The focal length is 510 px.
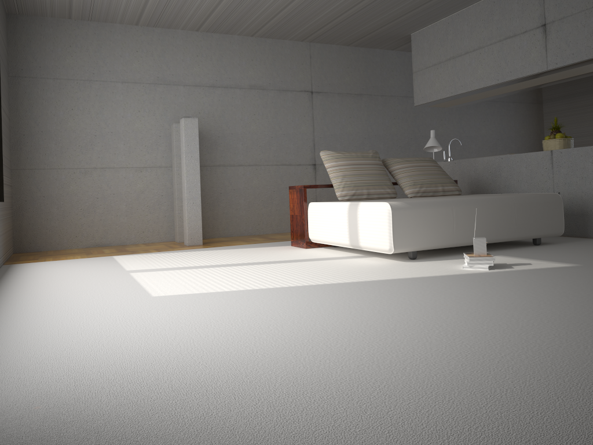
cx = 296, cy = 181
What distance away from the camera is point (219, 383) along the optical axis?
68.1 inches

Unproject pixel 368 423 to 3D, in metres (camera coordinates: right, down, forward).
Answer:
(0.19, 0.66, 1.39)

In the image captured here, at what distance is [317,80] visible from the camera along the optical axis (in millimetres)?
8623

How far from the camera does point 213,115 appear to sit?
308 inches

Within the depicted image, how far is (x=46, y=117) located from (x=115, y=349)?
5581mm

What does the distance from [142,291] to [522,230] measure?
141 inches

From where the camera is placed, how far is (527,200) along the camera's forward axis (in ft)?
16.5

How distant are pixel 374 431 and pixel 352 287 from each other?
2027 millimetres

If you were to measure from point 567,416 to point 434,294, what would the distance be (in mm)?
1637

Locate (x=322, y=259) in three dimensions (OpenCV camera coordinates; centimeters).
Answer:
(25, 73, 481)

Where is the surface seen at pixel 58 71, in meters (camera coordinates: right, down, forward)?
(-3.23, -1.49, 6.95)

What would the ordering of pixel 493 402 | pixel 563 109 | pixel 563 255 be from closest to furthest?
1. pixel 493 402
2. pixel 563 255
3. pixel 563 109

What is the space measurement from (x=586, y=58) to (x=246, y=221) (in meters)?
5.03

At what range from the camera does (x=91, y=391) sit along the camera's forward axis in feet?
5.58

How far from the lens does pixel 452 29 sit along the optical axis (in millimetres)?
7497

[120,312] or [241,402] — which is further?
[120,312]

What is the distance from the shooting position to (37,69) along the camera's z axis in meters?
6.84

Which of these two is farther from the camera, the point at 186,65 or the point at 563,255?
the point at 186,65

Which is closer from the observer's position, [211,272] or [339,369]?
[339,369]

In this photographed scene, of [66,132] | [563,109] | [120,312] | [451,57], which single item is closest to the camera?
[120,312]

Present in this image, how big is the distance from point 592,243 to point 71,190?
6.32 m

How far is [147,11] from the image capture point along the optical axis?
6.85 metres

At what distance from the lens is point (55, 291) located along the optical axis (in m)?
3.65
